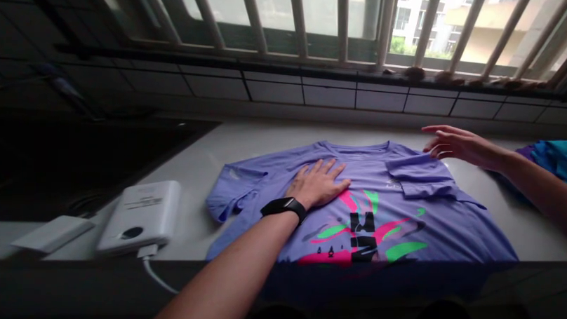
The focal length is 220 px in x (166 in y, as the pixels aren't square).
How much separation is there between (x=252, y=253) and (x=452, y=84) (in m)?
0.66

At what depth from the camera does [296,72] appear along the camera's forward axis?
62.2cm

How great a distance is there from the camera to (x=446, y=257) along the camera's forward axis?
0.866 feet

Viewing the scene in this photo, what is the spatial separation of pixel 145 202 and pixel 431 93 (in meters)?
0.68

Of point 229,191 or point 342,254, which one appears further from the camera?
point 229,191

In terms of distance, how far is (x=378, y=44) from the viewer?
1.672 ft

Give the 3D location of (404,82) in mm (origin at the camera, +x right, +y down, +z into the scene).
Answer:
(307, -283, 535)

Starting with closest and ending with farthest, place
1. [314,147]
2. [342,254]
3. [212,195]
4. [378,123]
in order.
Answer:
[342,254] < [212,195] < [314,147] < [378,123]

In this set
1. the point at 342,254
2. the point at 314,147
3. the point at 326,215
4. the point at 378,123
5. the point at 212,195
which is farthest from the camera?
the point at 378,123

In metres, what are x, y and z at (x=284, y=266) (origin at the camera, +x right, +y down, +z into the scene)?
(0.001, 0.198, 0.336)

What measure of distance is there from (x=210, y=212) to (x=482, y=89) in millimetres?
740

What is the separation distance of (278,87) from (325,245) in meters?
0.56

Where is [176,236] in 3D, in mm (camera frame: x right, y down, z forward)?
(-143, 151, 417)

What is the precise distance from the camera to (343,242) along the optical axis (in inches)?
13.06

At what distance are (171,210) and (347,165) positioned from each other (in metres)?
0.31

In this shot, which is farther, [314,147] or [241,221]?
[314,147]

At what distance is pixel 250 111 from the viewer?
2.452 feet

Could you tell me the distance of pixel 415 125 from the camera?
2.072 feet

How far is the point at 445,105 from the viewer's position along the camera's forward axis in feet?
1.79

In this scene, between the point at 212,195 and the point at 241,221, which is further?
the point at 212,195

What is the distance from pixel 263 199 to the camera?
1.425ft

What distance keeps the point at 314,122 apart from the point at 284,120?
3.37 inches

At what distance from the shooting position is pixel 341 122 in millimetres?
695
